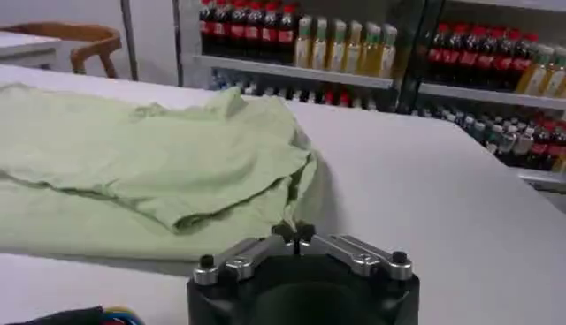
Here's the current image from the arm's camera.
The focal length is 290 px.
- distance from camera to the surface at (45, 25): 1.53 m
- the surface at (220, 26) depth estimate: 1.25 m
- est. distance the surface at (123, 39) to the surface at (511, 33): 2.13 m
- the surface at (421, 171) z distance from camera: 0.41 m
- distance between the surface at (390, 170) and the surface at (421, 171): 0.05 m
- straight-line distance the surface at (45, 25) to the surface at (220, 26): 1.04 m
- depth of the surface at (123, 39): 1.88 m
- further back: the surface at (390, 170) or the surface at (321, 34): the surface at (321, 34)
